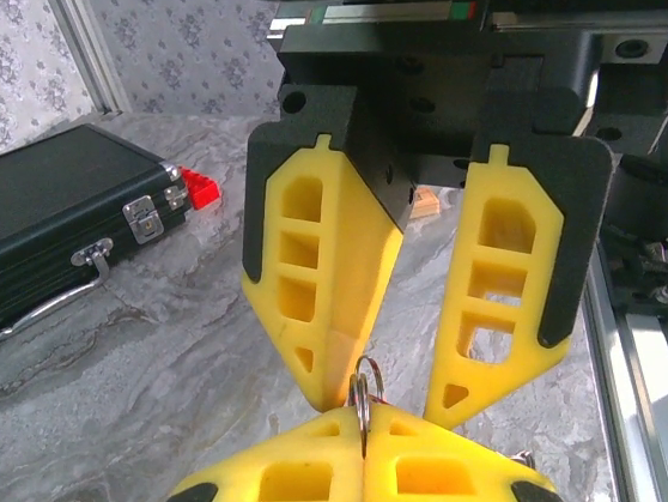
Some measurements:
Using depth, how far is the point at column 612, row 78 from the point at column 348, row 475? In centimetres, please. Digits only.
10.0

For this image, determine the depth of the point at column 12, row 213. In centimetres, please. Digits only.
40.2

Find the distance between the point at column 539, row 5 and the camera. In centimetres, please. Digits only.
9.5

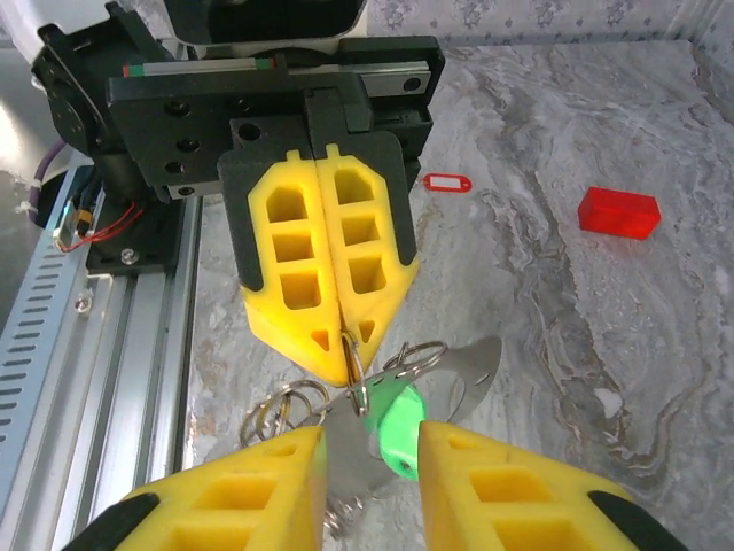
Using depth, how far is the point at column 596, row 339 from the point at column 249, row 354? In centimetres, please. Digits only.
26.6

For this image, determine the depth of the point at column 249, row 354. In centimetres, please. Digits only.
32.6

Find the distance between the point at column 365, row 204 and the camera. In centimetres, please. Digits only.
12.7

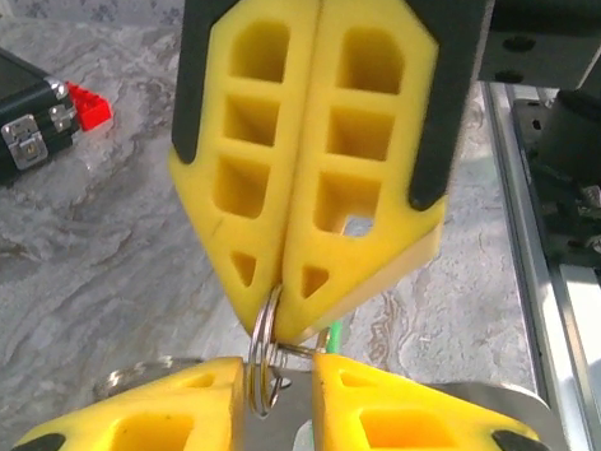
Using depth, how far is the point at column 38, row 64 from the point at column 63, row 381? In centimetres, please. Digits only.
42.4

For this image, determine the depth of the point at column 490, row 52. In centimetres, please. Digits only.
12.0

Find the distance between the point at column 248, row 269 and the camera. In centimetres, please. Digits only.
9.3

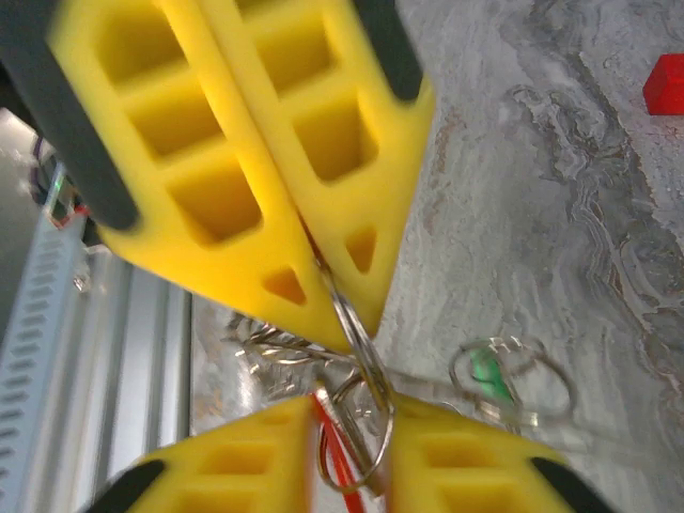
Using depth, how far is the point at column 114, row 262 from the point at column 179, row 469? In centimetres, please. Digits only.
28.8

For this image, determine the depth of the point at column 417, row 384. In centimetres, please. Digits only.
23.1

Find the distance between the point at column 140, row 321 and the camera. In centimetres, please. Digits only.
28.1

